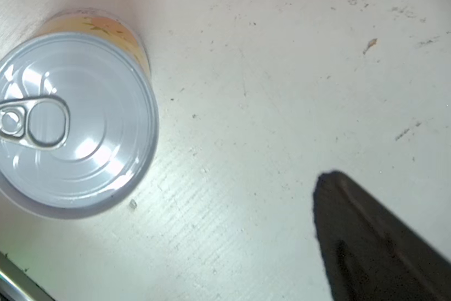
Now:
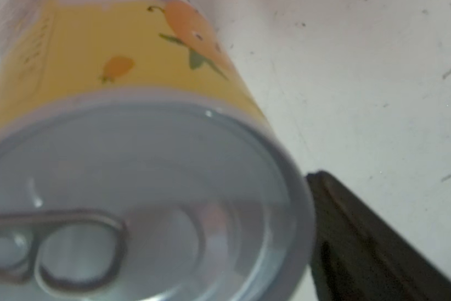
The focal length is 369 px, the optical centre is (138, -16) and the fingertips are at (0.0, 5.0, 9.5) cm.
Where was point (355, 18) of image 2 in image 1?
[287, 17]
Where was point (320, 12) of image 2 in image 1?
[263, 14]
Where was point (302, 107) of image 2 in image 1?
[269, 82]
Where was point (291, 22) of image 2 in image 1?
[246, 22]
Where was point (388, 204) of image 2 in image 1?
[360, 162]
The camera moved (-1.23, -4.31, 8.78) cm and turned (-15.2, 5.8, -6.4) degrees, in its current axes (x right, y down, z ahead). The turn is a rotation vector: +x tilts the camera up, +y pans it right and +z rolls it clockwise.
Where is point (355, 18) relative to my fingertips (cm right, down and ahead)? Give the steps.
Same point in image 1: (287, 17)
Lens distortion: small
Corrected for the turn = (287, 17) rotated by (15.2, -5.8, 6.4) degrees = (247, -67)
Parallax in x = 247 - 355 = -108 px
Pixels from centre = 247 - 138 = 109 px
Depth = (focal length * move right - pixels from centre * move ahead) / parallax = (369 * (-1.23) - 109 * 8.78) / (-108) = (-453.87 - 957.02) / (-108) = -1410.89 / (-108) = 13.1 cm
Right of the camera = (x - centre x) * depth / focal length = (355 - 138) * 13.1 / 369 = 7.7 cm
Down from the camera = (y - centre y) * depth / focal length = (18 - (-16)) * 13.1 / 369 = 1.2 cm
From the fingertips = (right, down, depth) - fingertips = (7.7, 1.2, 13.1) - (0.0, 5.0, 9.5) = (7.7, -3.8, 3.6) cm
Is that point where the fingertips would close? no
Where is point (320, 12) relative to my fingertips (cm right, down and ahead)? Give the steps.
Same point in image 1: (263, 14)
Lens distortion: small
Corrected for the turn = (263, 14) rotated by (15.2, -5.8, 6.4) degrees = (225, -72)
Parallax in x = 225 - 320 = -95 px
Pixels from centre = 225 - 138 = 87 px
Depth = (focal length * move right - pixels from centre * move ahead) / parallax = (369 * (-1.23) - 87 * 8.78) / (-95) = (-453.87 - 763.86) / (-95) = -1217.73 / (-95) = 12.8 cm
Right of the camera = (x - centre x) * depth / focal length = (320 - 138) * 12.8 / 369 = 6.3 cm
Down from the camera = (y - centre y) * depth / focal length = (12 - (-16)) * 12.8 / 369 = 1.0 cm
From the fingertips = (right, down, depth) - fingertips = (6.3, 1.0, 12.8) - (0.0, 5.0, 9.5) = (6.3, -4.0, 3.3) cm
Is that point where the fingertips would close? no
